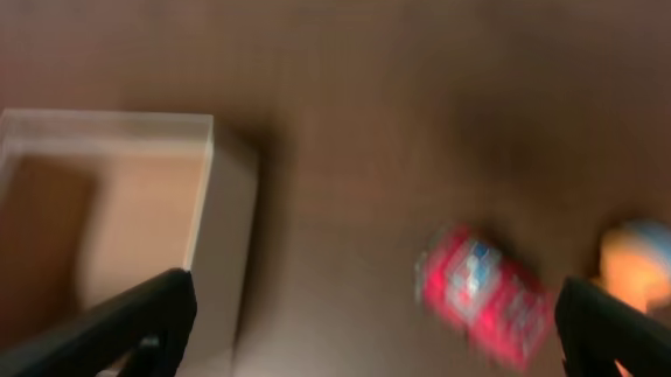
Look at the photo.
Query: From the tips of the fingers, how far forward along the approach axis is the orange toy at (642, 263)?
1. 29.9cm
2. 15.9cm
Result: 2
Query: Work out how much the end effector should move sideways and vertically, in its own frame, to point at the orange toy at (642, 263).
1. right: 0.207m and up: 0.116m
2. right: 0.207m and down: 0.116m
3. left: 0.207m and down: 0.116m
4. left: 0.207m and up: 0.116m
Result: 2
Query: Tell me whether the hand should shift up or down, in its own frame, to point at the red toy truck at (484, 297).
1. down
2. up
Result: 1
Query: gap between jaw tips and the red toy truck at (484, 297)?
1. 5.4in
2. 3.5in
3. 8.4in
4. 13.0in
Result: 3
